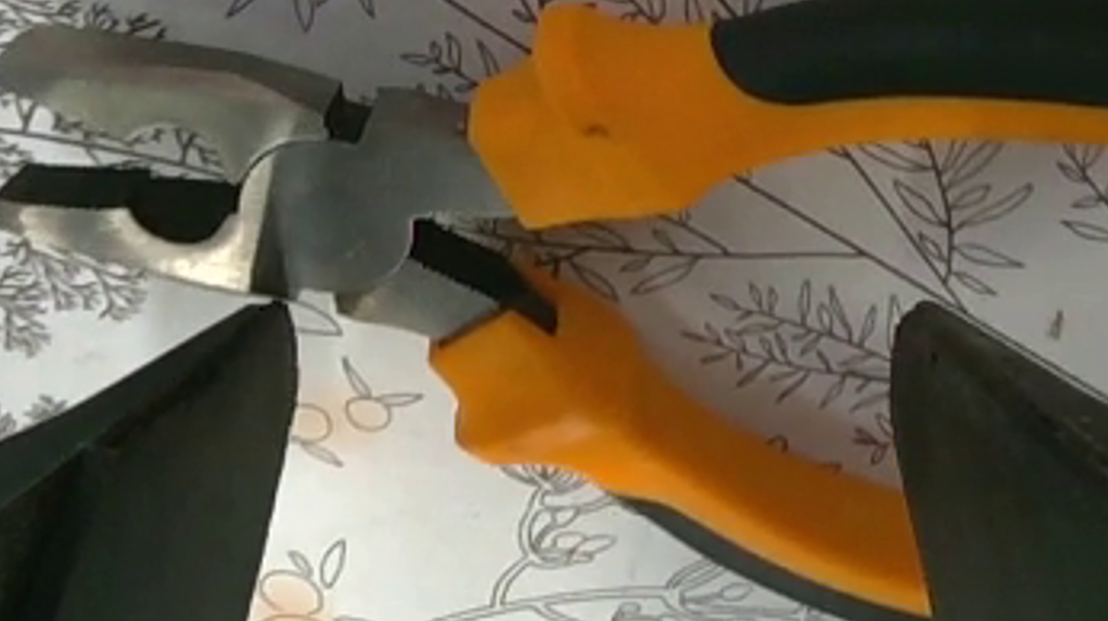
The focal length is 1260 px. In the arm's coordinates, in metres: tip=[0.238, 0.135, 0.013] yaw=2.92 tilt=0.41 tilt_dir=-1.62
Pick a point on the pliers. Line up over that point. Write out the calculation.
Pliers: pixel (350, 203)
Where the gripper would land: (588, 327)
Error right in the picture: about -0.026 m
Error up in the picture: about 0.019 m
Picture right, in the arm's axes = (cos(yaw), sin(yaw)) = (cos(2.92), sin(2.92)) = (-0.976, 0.220)
Picture up, in the arm's axes = (-sin(yaw), cos(yaw)) = (-0.220, -0.976)
Move = error right * picture right + error up * picture up = -0.026 * (-0.976, 0.220) + 0.019 * (-0.220, -0.976) = (0.021, -0.024) m
Target = tip + move = (0.238, 0.135) + (0.021, -0.024) = (0.259, 0.111) m
Length of the move = sqrt(0.021^2 + (-0.024)^2) = 0.032 m
Already lined up (within 0.02 m)? 0.032 >= 0.02, so no
